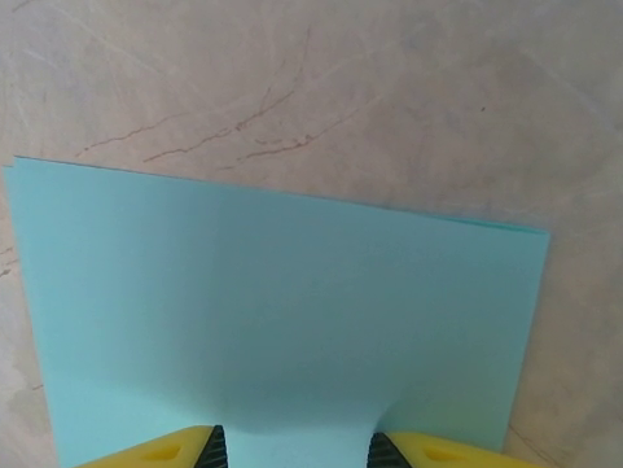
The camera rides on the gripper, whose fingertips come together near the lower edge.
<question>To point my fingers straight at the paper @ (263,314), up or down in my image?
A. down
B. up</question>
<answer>B</answer>
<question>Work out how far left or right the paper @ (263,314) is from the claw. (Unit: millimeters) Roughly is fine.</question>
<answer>7 mm to the left</answer>
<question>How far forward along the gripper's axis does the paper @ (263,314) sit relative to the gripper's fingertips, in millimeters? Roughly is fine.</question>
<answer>7 mm</answer>
